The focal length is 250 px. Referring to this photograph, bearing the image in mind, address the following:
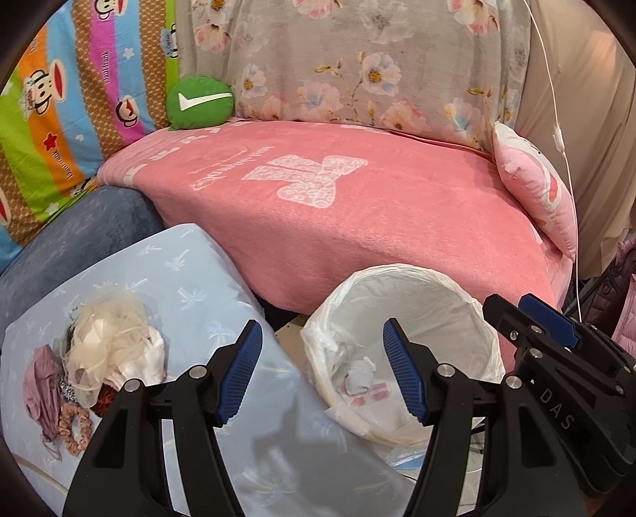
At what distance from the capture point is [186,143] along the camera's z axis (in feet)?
2.33

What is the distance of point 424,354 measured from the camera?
0.09 meters

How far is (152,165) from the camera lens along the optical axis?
578 millimetres

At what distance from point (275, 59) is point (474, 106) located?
2.607ft

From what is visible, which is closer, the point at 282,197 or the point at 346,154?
the point at 282,197

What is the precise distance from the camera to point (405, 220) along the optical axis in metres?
0.40

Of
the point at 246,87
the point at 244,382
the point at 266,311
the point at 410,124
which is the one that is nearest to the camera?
the point at 244,382

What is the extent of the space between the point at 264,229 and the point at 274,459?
0.35 metres

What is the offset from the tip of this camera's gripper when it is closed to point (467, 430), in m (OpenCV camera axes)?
(0.042, 0.014, -0.082)

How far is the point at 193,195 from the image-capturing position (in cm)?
46.0

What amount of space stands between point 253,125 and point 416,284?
91.8cm

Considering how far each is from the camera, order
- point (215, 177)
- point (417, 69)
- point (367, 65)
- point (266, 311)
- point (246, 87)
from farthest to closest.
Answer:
point (246, 87)
point (367, 65)
point (417, 69)
point (266, 311)
point (215, 177)

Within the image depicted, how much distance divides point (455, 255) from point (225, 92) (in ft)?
3.97

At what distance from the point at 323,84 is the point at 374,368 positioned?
37.97 inches

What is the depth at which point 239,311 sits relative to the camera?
0.970ft

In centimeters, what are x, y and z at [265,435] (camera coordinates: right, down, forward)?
(-5.5, 16.7, 18.4)

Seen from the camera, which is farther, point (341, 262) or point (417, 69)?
point (417, 69)

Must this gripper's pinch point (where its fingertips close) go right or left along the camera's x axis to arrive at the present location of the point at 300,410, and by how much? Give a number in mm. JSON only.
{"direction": "left", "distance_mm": 23}

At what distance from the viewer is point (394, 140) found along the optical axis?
2.407 ft

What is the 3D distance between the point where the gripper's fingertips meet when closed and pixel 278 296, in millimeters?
379

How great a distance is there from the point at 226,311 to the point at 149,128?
1.08 meters

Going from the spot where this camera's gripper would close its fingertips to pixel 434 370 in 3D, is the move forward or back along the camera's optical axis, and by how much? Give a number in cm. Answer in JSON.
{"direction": "back", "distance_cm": 5.4}

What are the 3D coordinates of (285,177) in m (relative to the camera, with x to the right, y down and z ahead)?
(-0.079, -0.170, 0.483)

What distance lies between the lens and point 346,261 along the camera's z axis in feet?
1.29

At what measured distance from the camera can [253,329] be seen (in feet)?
0.36

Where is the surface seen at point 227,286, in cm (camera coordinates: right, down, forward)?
(-13.6, 3.8, 32.4)

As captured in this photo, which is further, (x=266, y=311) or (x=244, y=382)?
(x=266, y=311)
